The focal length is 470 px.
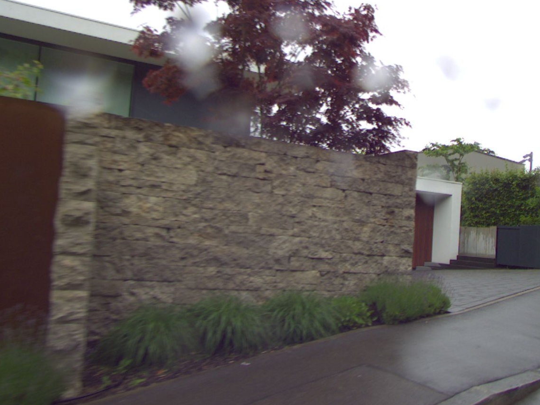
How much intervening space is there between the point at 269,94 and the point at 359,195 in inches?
69.1

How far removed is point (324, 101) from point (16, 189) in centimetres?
493

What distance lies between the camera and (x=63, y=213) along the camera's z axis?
3326 mm

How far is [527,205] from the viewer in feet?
51.7

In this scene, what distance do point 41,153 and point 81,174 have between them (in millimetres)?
305

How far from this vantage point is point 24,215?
132 inches

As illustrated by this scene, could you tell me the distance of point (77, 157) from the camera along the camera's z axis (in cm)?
336

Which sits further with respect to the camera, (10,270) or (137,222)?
(137,222)

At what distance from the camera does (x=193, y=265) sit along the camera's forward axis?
506 centimetres

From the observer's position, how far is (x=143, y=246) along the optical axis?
489cm

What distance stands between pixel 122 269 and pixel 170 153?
1.23m

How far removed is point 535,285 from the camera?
25.7 feet

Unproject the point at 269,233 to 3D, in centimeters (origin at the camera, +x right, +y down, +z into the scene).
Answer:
(0, 34, 542)

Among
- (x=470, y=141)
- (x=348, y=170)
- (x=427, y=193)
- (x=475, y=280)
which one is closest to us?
(x=348, y=170)

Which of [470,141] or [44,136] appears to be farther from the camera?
[470,141]

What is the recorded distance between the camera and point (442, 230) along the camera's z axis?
53.2 ft

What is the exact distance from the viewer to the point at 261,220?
212 inches

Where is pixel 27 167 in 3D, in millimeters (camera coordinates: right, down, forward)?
(-1652, -231, 3328)

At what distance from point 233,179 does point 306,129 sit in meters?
2.25

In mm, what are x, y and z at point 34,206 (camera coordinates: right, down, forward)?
(-1618, 27, 3355)

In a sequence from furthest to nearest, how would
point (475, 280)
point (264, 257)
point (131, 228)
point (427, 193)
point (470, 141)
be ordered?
point (470, 141)
point (427, 193)
point (475, 280)
point (264, 257)
point (131, 228)

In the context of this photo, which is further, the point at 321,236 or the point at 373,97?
the point at 373,97

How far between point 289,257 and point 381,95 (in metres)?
2.43
